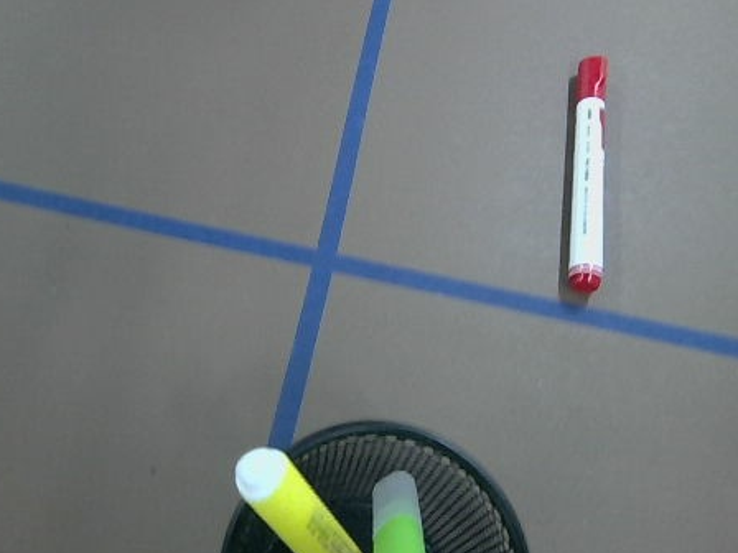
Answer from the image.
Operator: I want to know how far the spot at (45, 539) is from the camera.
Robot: 30.0 cm
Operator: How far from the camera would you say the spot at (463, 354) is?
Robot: 35.5 cm
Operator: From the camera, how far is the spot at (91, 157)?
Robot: 38.2 cm
